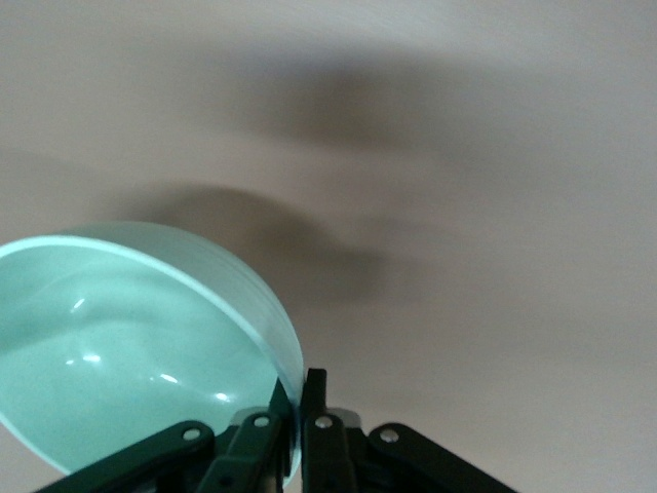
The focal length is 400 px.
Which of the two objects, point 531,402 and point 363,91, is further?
point 531,402

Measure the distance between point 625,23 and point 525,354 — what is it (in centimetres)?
17.1

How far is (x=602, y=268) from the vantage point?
0.205 meters

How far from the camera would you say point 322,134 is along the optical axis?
0.612 feet

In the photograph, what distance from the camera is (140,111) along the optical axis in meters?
0.189

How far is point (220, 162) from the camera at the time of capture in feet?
0.647

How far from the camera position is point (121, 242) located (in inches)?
4.67

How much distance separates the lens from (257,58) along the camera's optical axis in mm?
174

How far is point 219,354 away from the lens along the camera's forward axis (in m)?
0.187

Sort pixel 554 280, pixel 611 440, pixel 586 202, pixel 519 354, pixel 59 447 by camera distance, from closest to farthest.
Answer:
pixel 59 447 < pixel 586 202 < pixel 554 280 < pixel 519 354 < pixel 611 440

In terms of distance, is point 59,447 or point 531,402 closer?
point 59,447

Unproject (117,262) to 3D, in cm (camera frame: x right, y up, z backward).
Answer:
(-8.9, -0.6, -16.4)

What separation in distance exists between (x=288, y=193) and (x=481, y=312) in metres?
0.126

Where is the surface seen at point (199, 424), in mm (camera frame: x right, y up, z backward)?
(-38, -51, -115)

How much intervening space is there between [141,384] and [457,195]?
177 mm

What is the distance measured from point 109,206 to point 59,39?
0.080m

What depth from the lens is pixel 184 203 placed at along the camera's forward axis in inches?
8.21

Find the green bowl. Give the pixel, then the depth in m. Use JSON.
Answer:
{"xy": [124, 339], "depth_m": 0.182}
